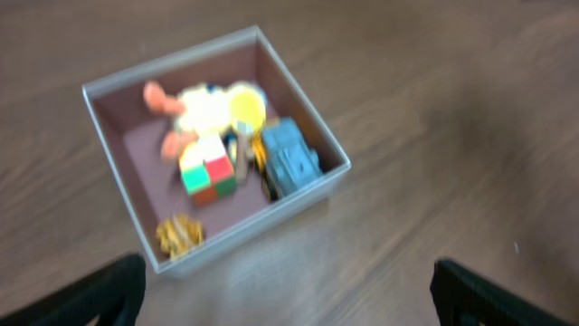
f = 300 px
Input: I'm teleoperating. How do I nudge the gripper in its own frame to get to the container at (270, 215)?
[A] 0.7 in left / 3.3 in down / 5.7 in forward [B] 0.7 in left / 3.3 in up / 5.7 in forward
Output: [A]
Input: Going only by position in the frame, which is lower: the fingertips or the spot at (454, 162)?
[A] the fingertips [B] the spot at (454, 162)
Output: [A]
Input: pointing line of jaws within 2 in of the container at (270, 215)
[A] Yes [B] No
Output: [B]
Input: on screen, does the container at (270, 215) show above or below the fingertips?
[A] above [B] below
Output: [A]
